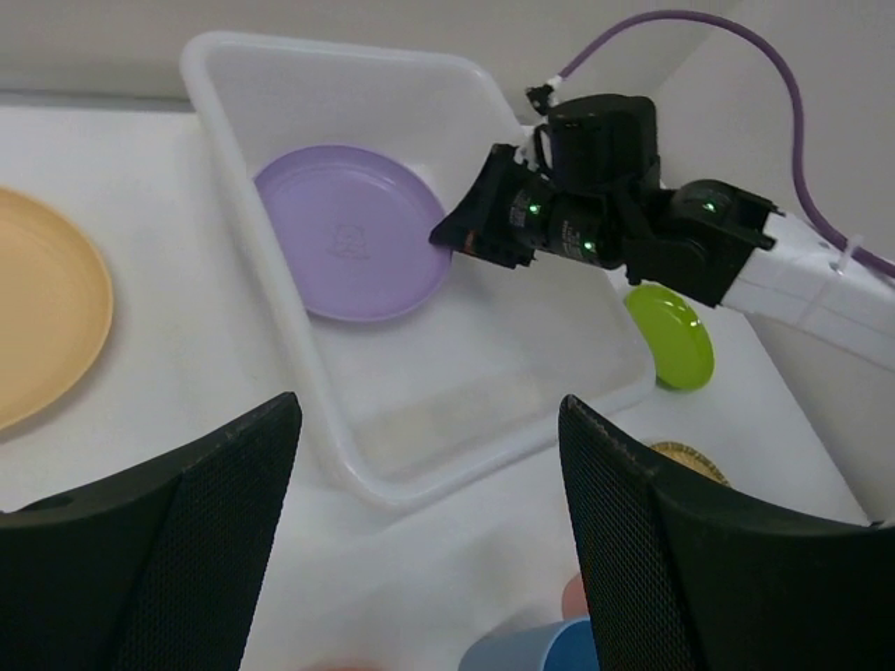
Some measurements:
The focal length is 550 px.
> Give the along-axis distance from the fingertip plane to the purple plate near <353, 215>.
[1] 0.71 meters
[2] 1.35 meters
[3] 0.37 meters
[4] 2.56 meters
3
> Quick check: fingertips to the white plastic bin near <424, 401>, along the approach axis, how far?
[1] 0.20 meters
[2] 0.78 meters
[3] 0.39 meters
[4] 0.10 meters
1
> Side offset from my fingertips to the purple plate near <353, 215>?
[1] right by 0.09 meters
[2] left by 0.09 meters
2
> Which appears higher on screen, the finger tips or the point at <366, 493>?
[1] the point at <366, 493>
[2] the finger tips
2
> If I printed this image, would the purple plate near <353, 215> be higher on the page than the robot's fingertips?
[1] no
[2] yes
2
